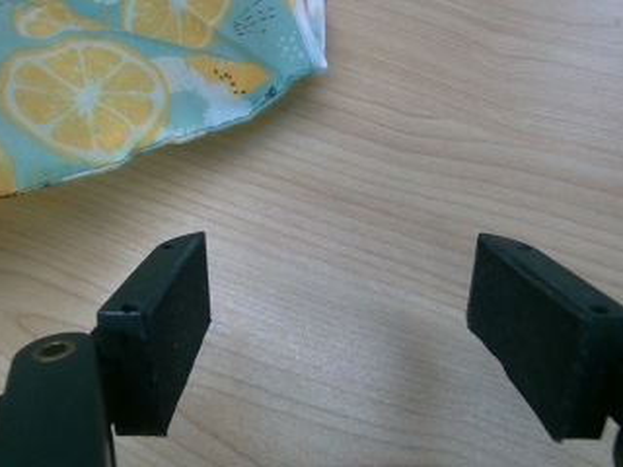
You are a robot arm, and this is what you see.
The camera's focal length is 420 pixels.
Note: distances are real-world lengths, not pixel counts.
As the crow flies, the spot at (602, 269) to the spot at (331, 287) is 3 inches.
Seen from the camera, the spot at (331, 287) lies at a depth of 5 inches.
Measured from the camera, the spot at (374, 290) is 5 inches away.
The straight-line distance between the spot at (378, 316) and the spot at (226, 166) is 3 inches.
